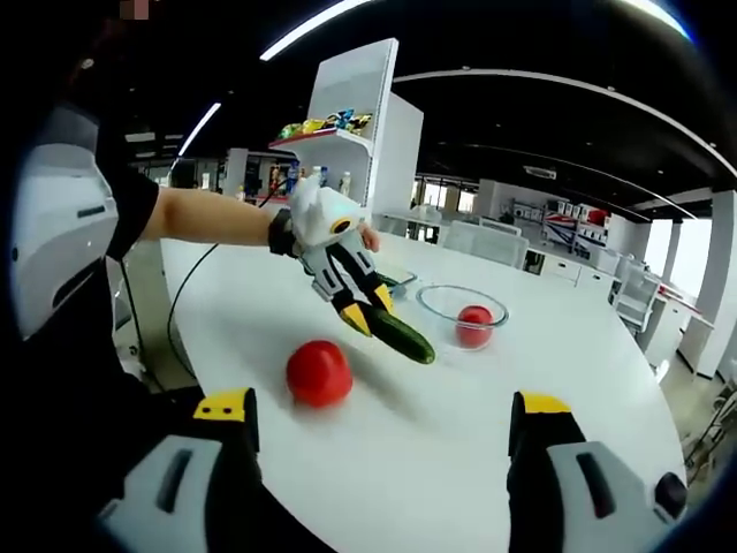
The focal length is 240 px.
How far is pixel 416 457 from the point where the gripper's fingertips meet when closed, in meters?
0.140

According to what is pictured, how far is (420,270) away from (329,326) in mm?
464

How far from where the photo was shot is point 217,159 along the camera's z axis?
5.348 metres

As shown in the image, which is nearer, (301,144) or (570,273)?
(301,144)

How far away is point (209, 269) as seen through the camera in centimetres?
57.6

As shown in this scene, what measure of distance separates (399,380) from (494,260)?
1056 mm

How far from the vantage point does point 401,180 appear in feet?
11.313

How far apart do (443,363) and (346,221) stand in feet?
0.820

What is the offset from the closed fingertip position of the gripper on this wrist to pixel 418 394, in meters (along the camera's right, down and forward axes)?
(0.032, 0.095, 0.155)

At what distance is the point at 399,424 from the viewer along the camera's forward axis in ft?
0.764

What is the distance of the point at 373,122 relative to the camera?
1222 mm

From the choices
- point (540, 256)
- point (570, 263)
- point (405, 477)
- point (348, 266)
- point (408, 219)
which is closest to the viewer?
point (405, 477)

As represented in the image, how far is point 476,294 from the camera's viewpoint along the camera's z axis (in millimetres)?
478

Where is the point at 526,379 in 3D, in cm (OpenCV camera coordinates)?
(22.5, 16.3, 31.2)

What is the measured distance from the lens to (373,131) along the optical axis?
123.2cm

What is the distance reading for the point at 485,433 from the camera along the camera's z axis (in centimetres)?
21.9

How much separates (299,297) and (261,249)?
0.455m

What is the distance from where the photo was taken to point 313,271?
0.298 m

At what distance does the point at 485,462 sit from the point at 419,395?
12.3 cm

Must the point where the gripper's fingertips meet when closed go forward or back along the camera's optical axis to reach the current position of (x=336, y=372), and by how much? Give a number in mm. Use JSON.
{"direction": "forward", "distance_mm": 104}

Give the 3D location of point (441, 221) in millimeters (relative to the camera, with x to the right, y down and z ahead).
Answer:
(698, -673, 2859)

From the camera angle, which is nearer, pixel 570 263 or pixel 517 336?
pixel 517 336

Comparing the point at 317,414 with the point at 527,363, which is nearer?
the point at 317,414

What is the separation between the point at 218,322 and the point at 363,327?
276mm

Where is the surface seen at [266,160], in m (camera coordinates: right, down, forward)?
(-3.535, -3.489, 6.076)

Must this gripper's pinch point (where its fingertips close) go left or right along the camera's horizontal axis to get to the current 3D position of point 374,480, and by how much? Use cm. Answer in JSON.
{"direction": "left", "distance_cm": 2.0}

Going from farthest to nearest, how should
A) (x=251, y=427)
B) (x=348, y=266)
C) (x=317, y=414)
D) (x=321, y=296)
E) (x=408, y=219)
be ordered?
(x=408, y=219)
(x=348, y=266)
(x=321, y=296)
(x=317, y=414)
(x=251, y=427)
